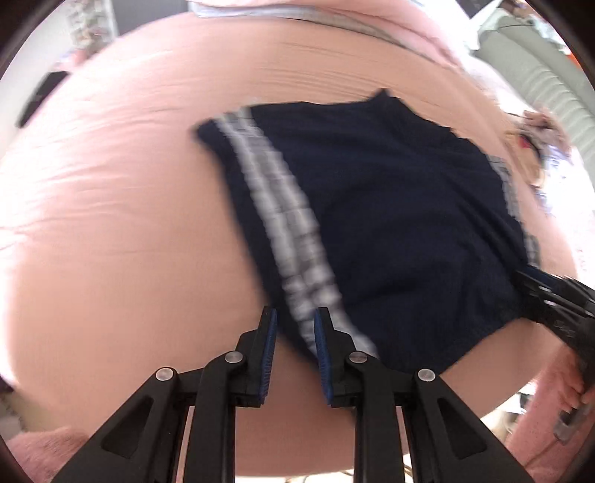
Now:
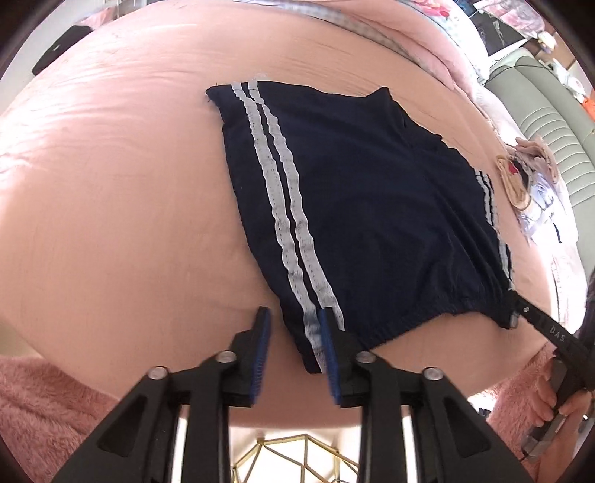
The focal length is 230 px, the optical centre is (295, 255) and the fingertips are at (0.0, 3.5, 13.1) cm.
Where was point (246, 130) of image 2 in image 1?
[240, 175]
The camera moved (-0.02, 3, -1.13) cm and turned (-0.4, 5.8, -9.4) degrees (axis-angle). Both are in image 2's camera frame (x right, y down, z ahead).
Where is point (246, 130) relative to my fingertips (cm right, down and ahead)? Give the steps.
In image 1: (240, 175)
Lens distortion: too large to triangulate
Depth by eye ≈ 17.0 cm
Right of the camera ≈ -4.1 cm
Down from the camera ≈ -10.6 cm
From the fingertips = (right, down, depth) - fingertips = (-4.1, -10.6, 17.0) - (0.0, 3.5, 13.1) = (-4.1, -14.1, 3.9) cm
Is that point where the fingertips would close? no
